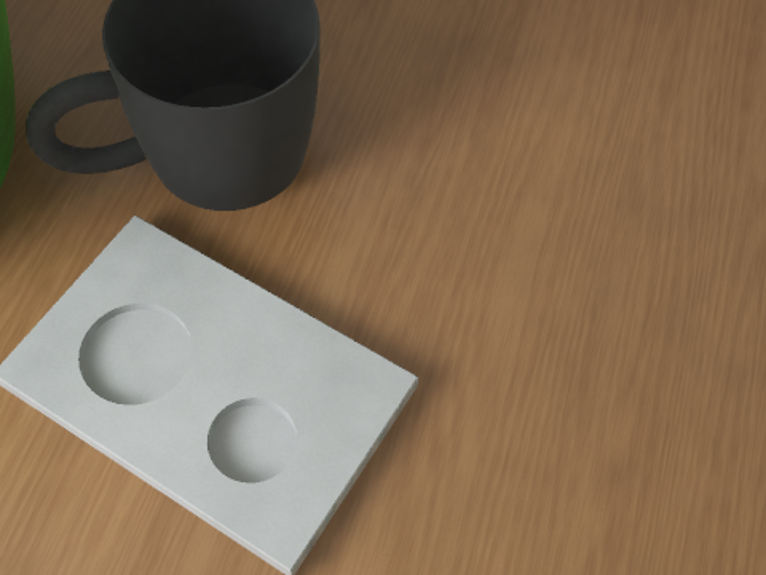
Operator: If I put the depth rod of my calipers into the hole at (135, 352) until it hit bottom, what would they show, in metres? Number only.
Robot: 0.005
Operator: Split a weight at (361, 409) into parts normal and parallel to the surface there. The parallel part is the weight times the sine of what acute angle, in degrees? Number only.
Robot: 0
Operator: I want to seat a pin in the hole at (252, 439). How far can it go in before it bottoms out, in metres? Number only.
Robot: 0.006
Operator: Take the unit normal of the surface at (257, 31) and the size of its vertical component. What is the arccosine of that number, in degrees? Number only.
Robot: 85
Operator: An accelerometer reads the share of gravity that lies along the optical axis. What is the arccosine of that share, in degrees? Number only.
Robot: 30
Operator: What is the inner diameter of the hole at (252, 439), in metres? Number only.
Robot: 0.030
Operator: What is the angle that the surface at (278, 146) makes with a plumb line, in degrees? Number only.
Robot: 5
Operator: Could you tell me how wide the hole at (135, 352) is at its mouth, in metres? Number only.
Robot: 0.039
